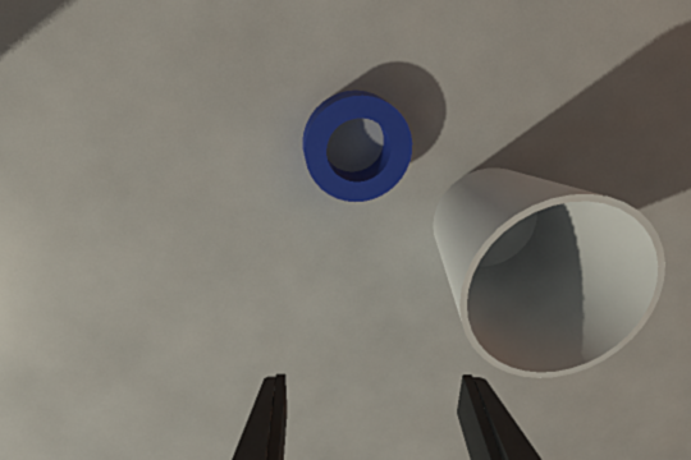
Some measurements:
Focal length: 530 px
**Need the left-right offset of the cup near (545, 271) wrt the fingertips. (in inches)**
Right by 4.3 inches

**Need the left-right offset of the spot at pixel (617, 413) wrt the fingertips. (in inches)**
Right by 7.6 inches

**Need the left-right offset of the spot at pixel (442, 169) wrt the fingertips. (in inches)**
Right by 2.2 inches

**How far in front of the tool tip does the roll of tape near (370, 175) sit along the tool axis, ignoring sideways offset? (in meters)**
0.175 meters

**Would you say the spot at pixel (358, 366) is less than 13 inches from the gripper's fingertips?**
Yes

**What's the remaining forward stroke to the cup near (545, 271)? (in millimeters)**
164 millimeters

